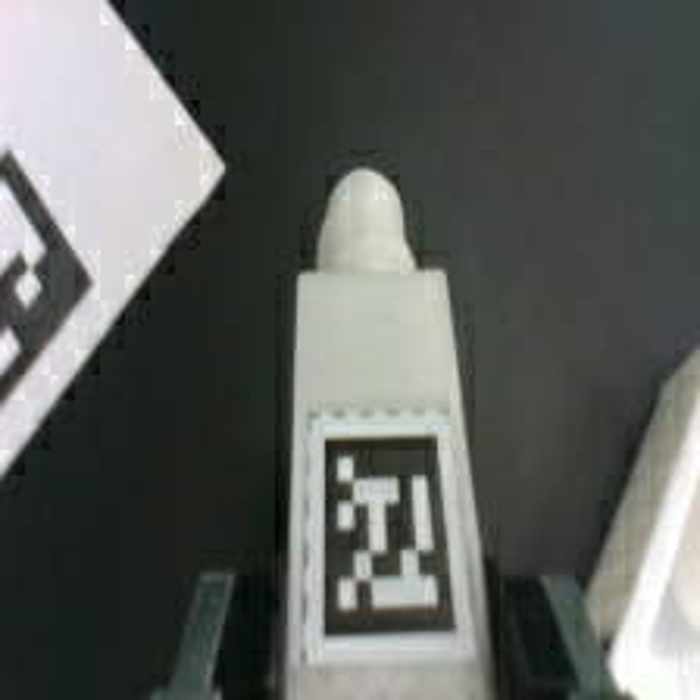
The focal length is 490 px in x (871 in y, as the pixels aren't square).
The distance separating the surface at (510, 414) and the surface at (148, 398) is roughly 4.9 inches.
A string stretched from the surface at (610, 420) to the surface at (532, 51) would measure 4.0 inches.
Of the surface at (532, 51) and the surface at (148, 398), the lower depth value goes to the surface at (148, 398).
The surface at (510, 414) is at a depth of 6.9 inches.
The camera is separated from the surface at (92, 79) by 7.6 inches.
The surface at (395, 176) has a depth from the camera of 7.8 inches.
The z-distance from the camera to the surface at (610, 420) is 7.1 inches.
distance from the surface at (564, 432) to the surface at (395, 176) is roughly 3.3 inches
